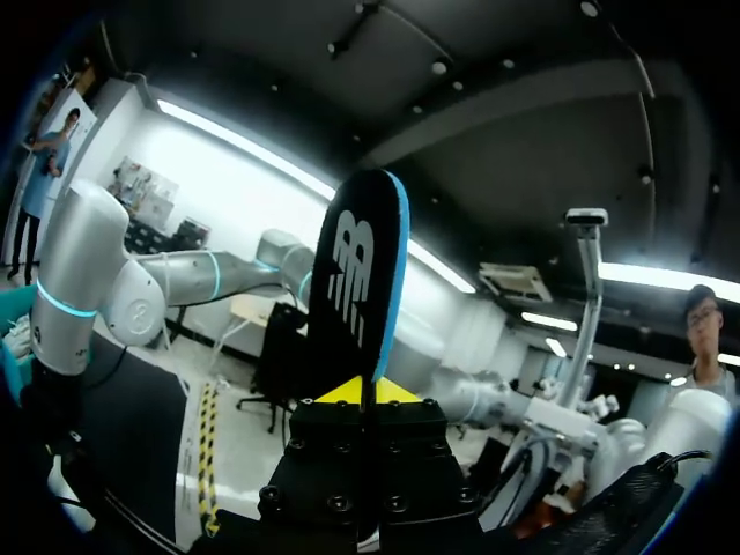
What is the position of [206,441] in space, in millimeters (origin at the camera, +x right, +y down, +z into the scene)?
(-1147, 1085, 1134)

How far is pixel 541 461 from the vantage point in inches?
11.86

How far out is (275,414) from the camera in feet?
6.53

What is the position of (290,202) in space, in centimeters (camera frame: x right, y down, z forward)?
(-106.1, -106.3, 293.8)

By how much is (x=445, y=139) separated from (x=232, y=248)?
2777mm

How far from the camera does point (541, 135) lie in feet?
5.01

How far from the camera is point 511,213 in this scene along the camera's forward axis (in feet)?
9.07

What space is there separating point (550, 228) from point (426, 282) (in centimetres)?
228.7

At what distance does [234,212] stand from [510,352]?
19.965ft

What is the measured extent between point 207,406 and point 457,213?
3.91m

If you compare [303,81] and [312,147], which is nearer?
[303,81]

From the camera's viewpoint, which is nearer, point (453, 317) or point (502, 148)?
point (502, 148)

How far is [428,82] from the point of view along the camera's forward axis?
63.74 inches

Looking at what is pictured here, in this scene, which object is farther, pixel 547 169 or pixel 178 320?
pixel 178 320

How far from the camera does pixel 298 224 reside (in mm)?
3018

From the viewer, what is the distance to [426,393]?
1.212 ft

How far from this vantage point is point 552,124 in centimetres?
134.0
